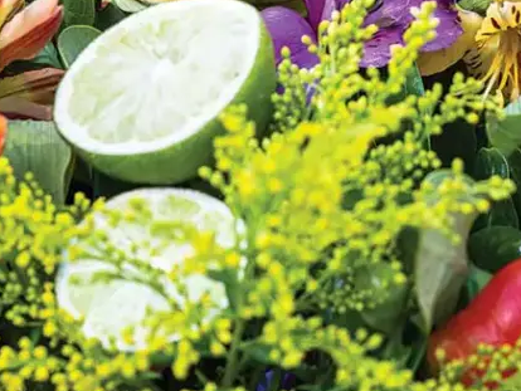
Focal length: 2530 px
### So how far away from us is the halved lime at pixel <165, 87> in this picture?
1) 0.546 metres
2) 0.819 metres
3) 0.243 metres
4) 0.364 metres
1

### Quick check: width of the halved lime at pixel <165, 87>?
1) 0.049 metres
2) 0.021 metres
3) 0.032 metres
1

